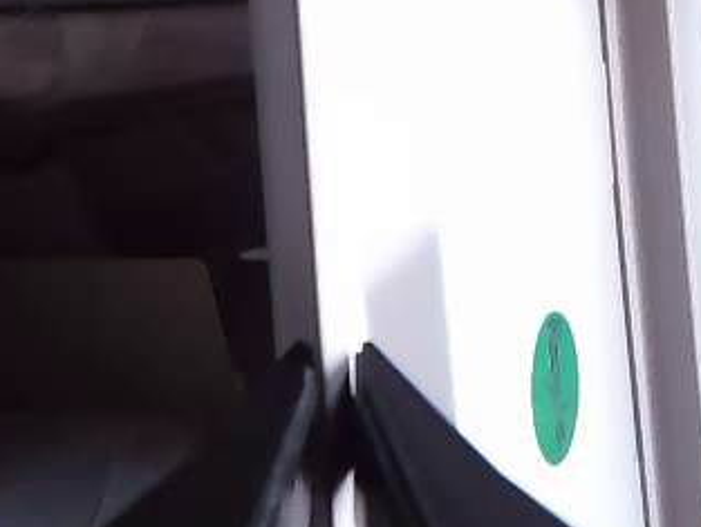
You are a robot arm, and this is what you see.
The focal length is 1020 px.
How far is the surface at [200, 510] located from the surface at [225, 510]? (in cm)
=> 0.2 cm
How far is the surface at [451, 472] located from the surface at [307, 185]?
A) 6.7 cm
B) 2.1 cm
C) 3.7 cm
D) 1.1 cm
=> C
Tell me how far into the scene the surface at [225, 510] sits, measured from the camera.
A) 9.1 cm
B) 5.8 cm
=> A
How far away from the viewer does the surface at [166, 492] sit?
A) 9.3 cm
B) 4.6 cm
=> A
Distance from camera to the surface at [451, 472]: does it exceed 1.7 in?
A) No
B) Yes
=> B
